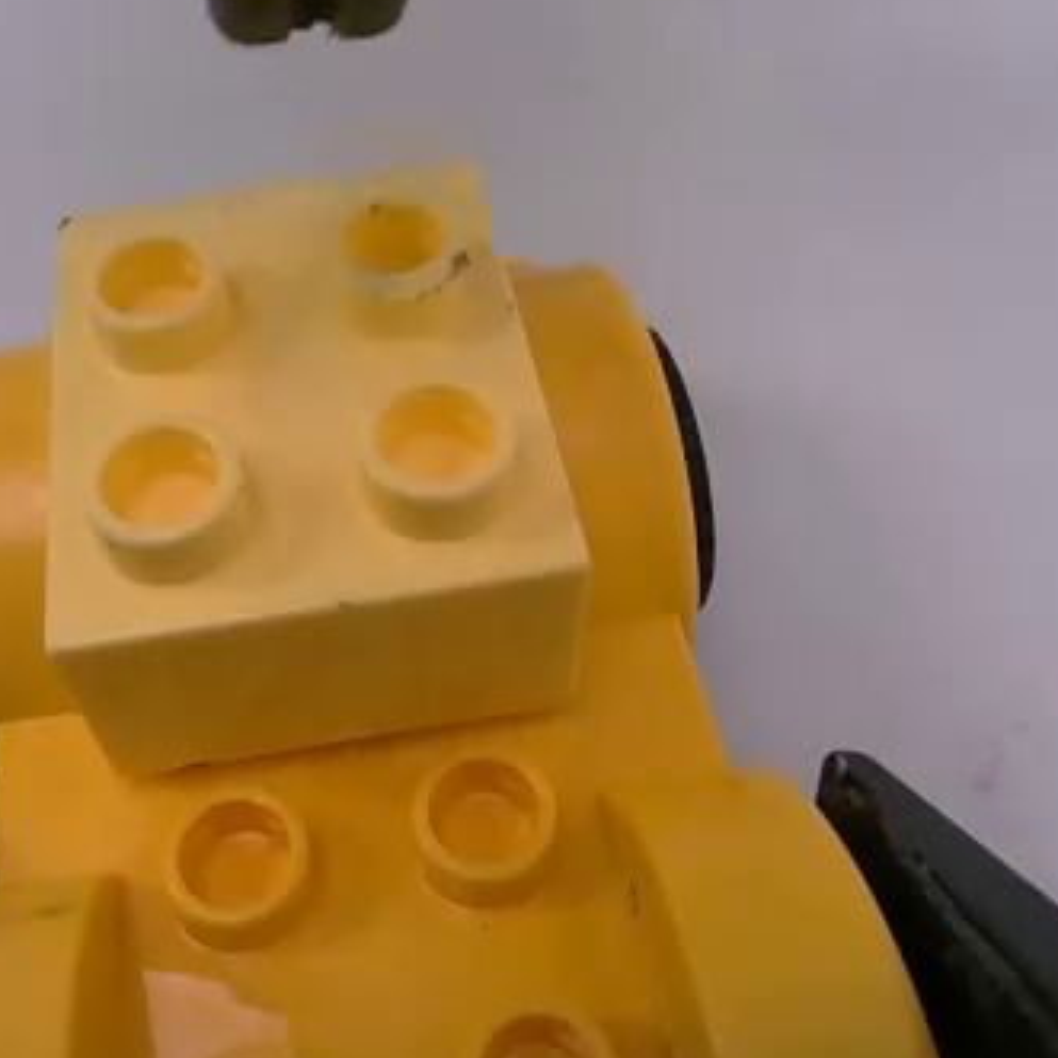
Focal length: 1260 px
Operator: What's the pale yellow two-by-two block at (x=311, y=490)'s width? A rough figure will do. Write numbers in words.
Robot: three centimetres
